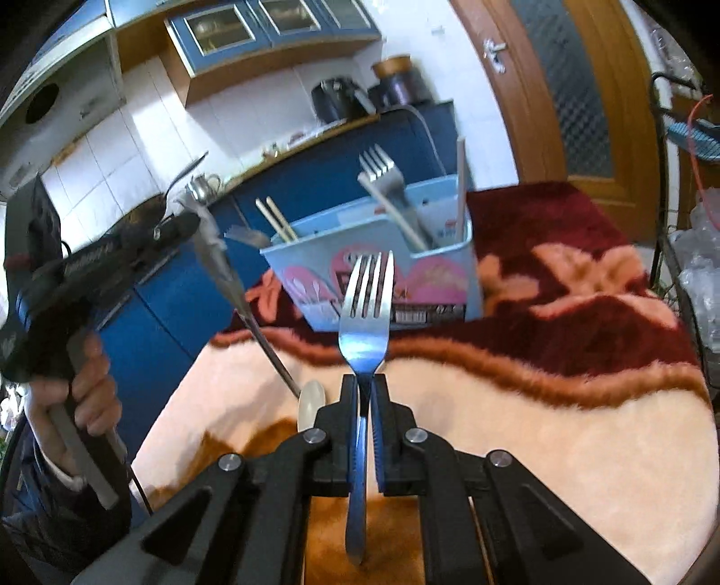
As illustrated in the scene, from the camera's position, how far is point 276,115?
1.093 metres

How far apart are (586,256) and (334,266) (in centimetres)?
24.6

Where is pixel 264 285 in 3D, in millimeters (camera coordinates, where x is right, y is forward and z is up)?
(-169, 465, 47)

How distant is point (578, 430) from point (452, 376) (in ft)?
0.319

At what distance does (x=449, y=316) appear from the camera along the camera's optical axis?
0.741 feet

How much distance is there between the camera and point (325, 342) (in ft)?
0.906

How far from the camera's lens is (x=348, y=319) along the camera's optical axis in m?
0.132

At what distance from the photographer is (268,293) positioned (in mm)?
430

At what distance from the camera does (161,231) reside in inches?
5.76

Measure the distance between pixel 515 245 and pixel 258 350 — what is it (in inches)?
12.59

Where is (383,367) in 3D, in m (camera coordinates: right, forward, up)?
(0.018, 0.218, -0.044)

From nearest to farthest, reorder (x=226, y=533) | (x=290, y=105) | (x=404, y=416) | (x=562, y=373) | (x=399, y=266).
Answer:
(x=226, y=533) → (x=404, y=416) → (x=562, y=373) → (x=399, y=266) → (x=290, y=105)

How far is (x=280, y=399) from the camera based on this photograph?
0.238m

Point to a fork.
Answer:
[366,315]

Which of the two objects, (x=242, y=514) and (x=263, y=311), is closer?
(x=242, y=514)

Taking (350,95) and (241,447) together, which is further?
(350,95)

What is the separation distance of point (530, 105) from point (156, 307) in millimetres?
1612

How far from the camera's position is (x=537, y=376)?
0.151 m
